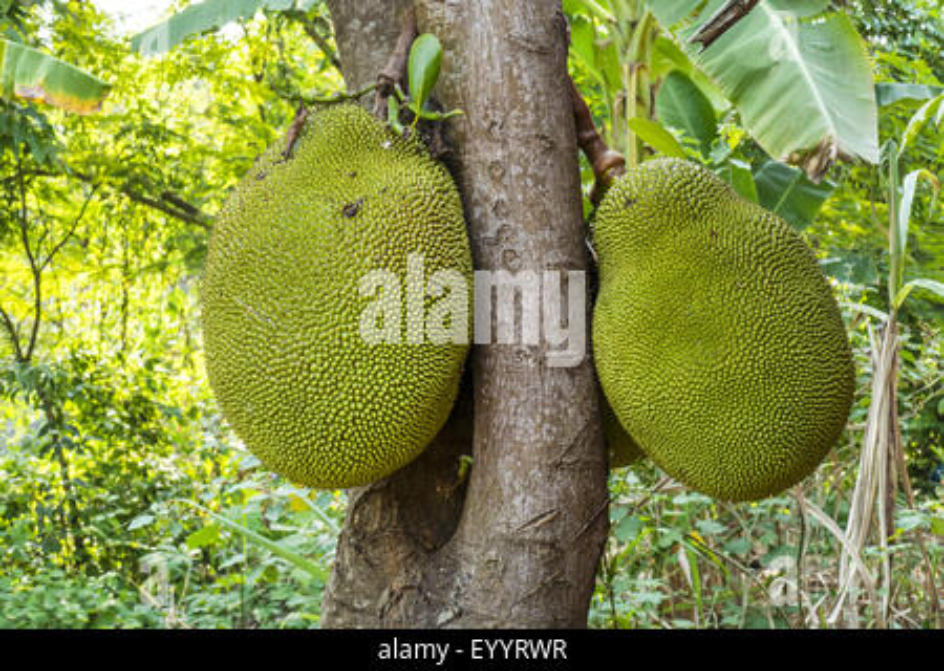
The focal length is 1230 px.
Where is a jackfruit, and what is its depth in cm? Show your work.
Pixel: (324, 307)
Edge pixels: (319, 487), (349, 105)
Size in pixels = sqrt((349 - 319)^2 + (487 - 105)^2) = 383 px
Real size ≈ 39.7 cm
Distance = focal length * real size / size in pixels = 1230 * 39.7 / 383 = 127.5 cm
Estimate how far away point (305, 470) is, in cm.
126.1
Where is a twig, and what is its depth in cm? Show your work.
Pixel: (594, 147)
Edge pixels: (569, 78), (607, 187)
Size in pixels = sqrt((607 - 569)^2 + (187 - 78)^2) = 115 px
Real size ≈ 14.0 cm
Distance = focal length * real size / size in pixels = 1230 * 14.0 / 115 = 149.7 cm
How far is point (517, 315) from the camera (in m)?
1.289
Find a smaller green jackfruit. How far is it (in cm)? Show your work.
Pixel: (716, 332)
Edge pixels: (645, 164), (779, 491)
Size in pixels = sqrt((779 - 645)^2 + (491 - 164)^2) = 353 px
Real size ≈ 38.4 cm
Distance = focal length * real size / size in pixels = 1230 * 38.4 / 353 = 133.8 cm
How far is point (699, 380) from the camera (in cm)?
131.7
